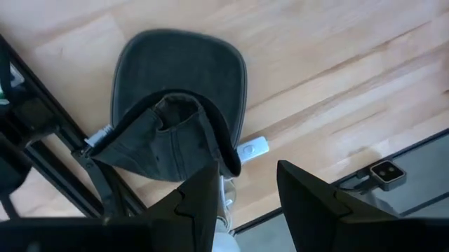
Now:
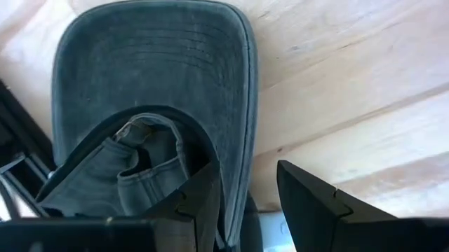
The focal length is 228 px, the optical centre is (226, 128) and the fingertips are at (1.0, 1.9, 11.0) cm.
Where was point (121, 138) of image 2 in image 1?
[156, 108]
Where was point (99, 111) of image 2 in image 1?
[139, 93]
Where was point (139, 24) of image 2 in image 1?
[170, 43]
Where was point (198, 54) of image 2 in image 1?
[207, 62]
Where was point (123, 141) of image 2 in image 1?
[158, 110]
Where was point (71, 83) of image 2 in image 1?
[126, 76]
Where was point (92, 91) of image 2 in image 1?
[137, 80]
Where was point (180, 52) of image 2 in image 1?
[195, 60]
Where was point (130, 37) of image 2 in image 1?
[164, 50]
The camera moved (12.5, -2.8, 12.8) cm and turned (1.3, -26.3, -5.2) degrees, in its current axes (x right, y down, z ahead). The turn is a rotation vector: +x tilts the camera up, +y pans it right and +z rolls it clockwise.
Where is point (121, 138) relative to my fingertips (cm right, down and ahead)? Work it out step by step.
In image 1: (156, 108)
Lens distortion: small
Corrected for the turn = (156, 108) rotated by (-1.3, 26.3, 5.2) degrees = (265, 112)
Shift in x = 265 - 121 = 144 px
Pixels from centre = 265 - 226 = 39 px
Depth = (focal length * move right - pixels from centre * move ahead) / shift = (228 * 12.5 - 39 * 12.8) / 144 = (2850 - 499.2) / 144 = 2350.8 / 144 = 16.3 cm
Right of the camera = (x - centre x) * depth / focal length = (121 - 226) * 16.3 / 228 = -7.5 cm
Down from the camera = (y - centre y) * depth / focal length = (138 - 128) * 16.3 / 228 = 0.7 cm
From the fingertips = (right, down, depth) - fingertips = (-7.5, 0.7, 16.3) - (1.0, 1.9, 11.0) = (-8.5, -1.2, 5.3) cm
Would closing now pinch that exact spot? no
